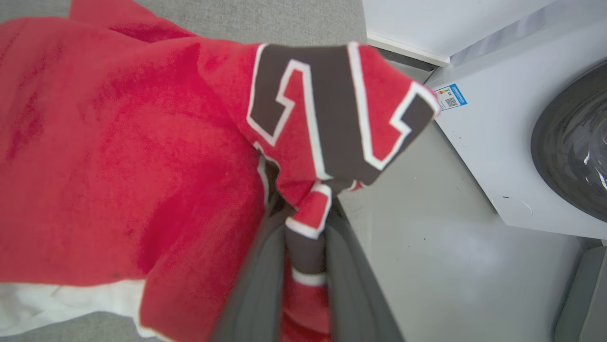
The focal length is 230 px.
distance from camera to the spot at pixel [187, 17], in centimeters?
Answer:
About 16.4 cm.
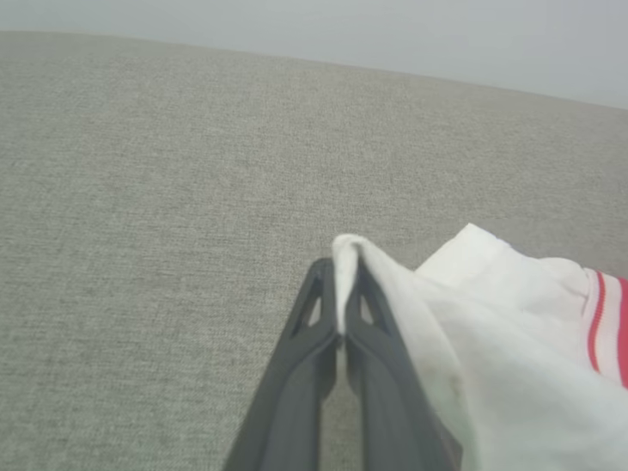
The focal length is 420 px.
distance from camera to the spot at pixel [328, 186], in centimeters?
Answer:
About 24.8 cm.
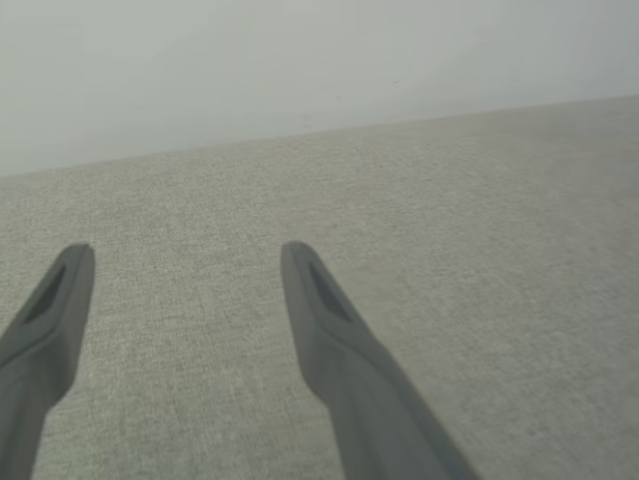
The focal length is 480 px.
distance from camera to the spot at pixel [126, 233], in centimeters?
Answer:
About 24.2 cm.
